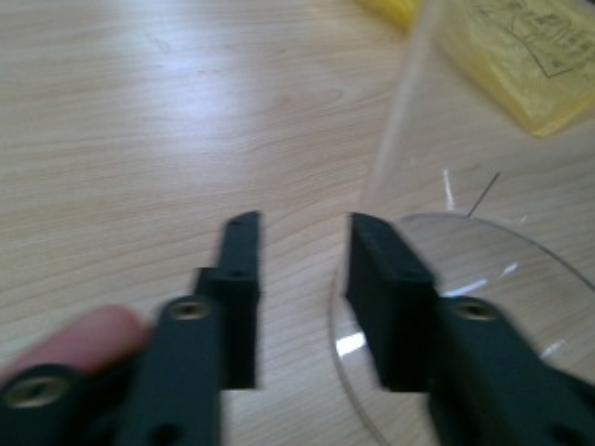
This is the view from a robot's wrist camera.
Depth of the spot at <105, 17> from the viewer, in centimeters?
Close to 31.6 cm.

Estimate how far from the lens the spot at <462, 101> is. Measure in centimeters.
Maybe 30.9 cm.

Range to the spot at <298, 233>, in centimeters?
About 20.5 cm.

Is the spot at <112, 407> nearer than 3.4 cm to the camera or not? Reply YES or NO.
NO.

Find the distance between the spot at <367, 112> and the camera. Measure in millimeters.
It's roughly 282 mm from the lens.

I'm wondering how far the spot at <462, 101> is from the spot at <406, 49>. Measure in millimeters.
Just about 77 mm.

